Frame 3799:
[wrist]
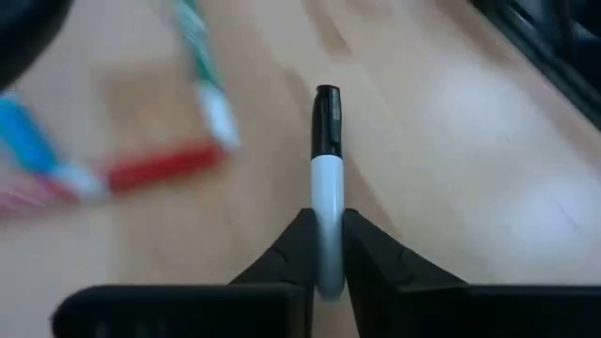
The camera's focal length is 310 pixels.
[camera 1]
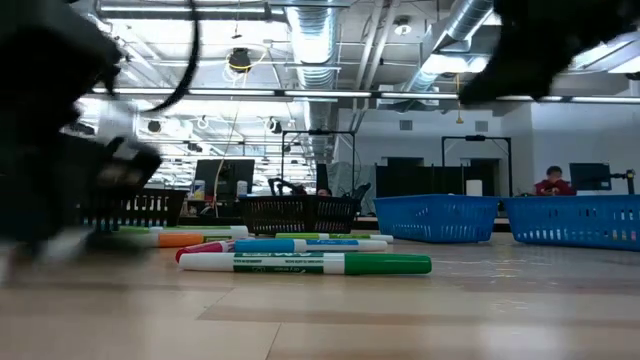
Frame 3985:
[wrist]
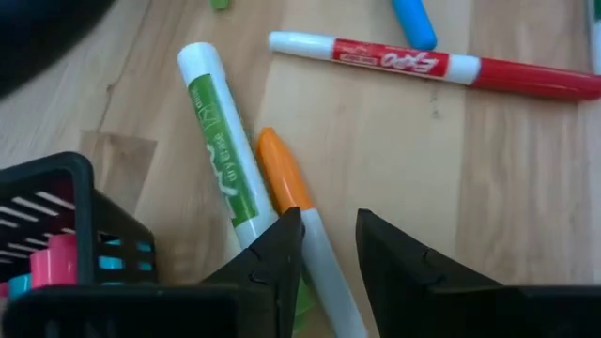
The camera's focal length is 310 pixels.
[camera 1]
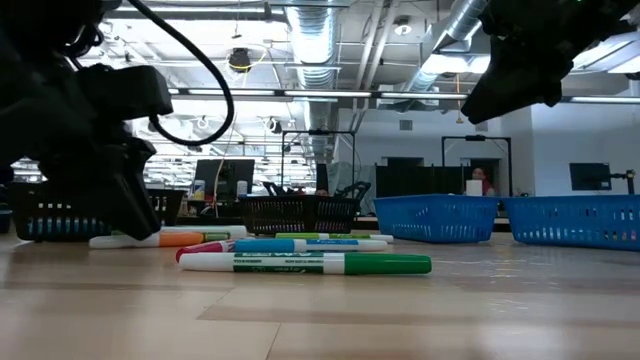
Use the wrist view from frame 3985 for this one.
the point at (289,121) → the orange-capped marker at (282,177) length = 1.1 inches
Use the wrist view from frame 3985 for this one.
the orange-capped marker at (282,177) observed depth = 4.5 inches
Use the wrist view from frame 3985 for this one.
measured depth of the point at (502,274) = 4.1 inches
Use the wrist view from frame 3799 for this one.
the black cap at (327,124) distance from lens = 4.8 inches
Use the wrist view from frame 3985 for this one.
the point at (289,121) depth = 5.0 inches
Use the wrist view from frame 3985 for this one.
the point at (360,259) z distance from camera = 3.9 inches
